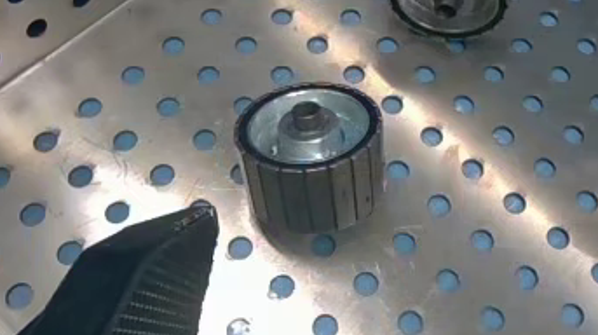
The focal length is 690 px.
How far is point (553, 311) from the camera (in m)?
0.198
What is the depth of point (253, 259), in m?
0.194
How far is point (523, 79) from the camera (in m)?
0.237
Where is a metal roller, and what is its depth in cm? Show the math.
Pixel: (312, 136)
Endpoints: (306, 84), (313, 232)
Size in the image = √((313 − 306)² + (232 − 84)²) = 148 px
Actual size ≈ 4.2 cm
Distance = focal length × actual size ÷ size in the image = 690 × 4.2 ÷ 148 = 19.6 cm
